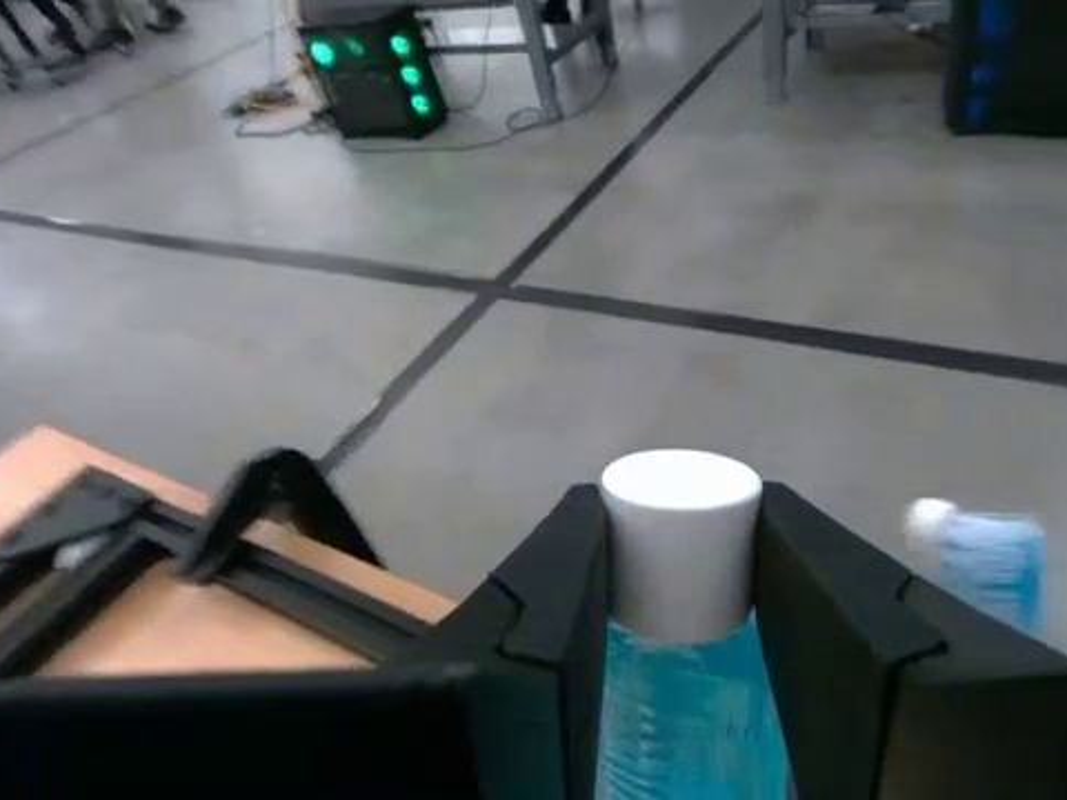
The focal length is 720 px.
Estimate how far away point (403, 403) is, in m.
1.794
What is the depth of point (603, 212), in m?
2.341
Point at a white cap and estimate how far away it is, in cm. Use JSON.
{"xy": [681, 492], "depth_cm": 9.4}
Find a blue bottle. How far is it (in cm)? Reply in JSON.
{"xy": [692, 736], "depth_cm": 10.3}
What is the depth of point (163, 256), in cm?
268.6
